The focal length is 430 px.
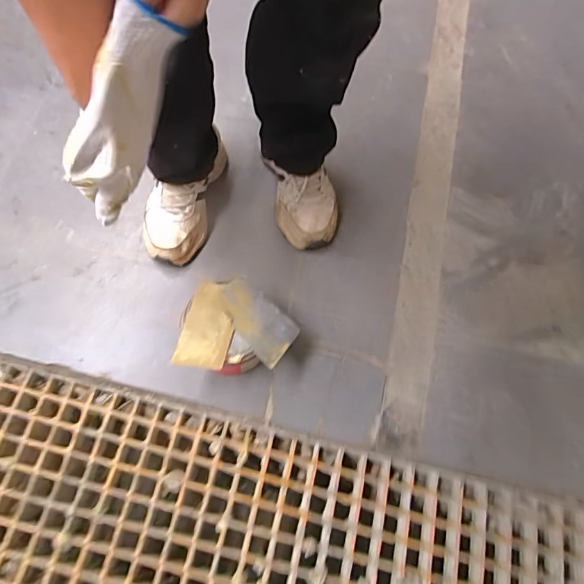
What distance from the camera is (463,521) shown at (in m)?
0.666

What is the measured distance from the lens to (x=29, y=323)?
68.4 cm

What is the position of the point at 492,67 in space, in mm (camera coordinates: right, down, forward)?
(433, -487, 1024)

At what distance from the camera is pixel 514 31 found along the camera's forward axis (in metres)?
1.060

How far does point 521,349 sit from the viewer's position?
763 millimetres

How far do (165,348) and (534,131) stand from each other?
90.3 centimetres

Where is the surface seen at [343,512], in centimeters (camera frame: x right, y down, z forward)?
(7.9, 34.6, 66.6)

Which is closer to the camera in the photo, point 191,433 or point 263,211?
point 191,433

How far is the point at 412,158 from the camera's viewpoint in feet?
2.993

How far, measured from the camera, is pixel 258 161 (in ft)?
2.905

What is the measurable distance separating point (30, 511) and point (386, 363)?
59.8 cm

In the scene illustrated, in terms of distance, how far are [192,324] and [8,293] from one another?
34.7 centimetres

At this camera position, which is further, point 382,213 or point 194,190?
point 382,213

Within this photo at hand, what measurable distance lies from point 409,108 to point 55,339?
836 mm

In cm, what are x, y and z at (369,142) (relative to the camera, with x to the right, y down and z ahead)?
(15.8, -30.9, 94.8)

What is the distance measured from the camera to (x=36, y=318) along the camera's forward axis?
2.260 feet

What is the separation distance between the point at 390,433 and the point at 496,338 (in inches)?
9.99

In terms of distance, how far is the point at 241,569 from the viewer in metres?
0.588

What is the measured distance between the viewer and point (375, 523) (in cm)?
64.8

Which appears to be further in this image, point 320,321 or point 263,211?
point 263,211

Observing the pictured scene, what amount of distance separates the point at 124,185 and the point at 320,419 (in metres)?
0.446
